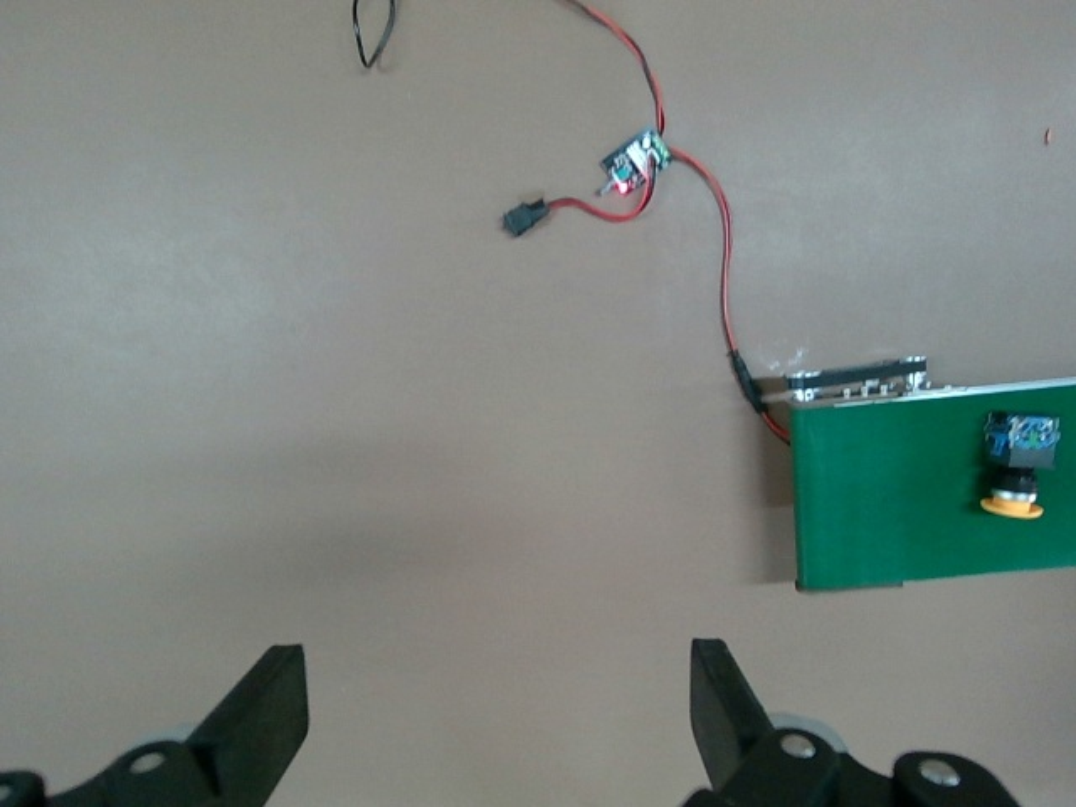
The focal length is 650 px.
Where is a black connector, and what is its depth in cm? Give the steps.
Location: (522, 217)
Endpoints: (505, 227), (547, 206)
Span in the image = sqrt((547 - 505)**2 + (227 - 206)**2) = 47 px
Physical span ~ 3.9 cm
Depth = focal length * physical span / span in the image = 650 * 3.9 / 47 = 53.9 cm
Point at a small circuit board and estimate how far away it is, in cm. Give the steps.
Location: (644, 155)
Endpoints: (598, 190), (663, 141)
Span in the image = sqrt((663 - 598)**2 + (190 - 141)**2) = 81 px
Physical span ~ 6.4 cm
Depth = focal length * physical span / span in the image = 650 * 6.4 / 81 = 51.4 cm
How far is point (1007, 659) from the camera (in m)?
0.597
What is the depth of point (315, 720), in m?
0.624
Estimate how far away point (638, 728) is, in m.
0.616
